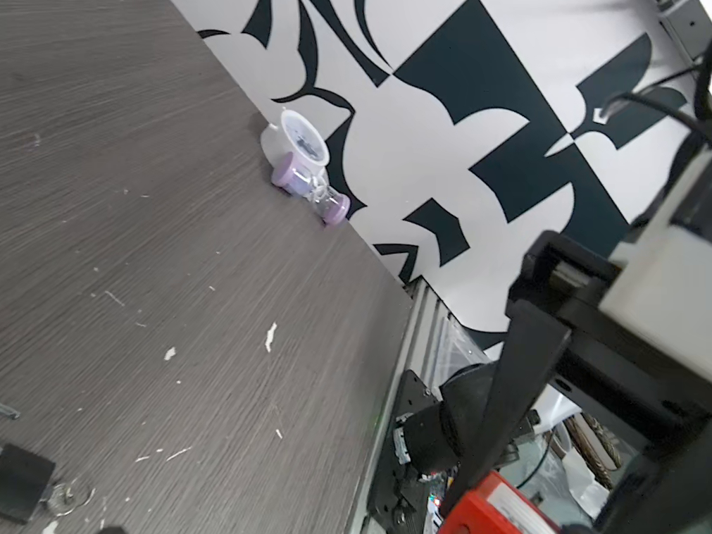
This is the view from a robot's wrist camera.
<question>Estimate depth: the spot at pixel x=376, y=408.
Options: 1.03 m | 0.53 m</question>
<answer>0.53 m</answer>
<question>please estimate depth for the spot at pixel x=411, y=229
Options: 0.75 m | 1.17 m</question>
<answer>0.75 m</answer>
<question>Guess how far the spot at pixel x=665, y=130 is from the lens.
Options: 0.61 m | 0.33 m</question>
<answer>0.61 m</answer>
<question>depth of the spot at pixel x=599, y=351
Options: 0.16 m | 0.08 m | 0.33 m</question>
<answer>0.16 m</answer>
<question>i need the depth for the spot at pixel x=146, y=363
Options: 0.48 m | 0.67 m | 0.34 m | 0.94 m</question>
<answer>0.34 m</answer>
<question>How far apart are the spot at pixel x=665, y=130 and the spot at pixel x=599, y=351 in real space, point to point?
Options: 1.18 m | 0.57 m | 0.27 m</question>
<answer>0.57 m</answer>
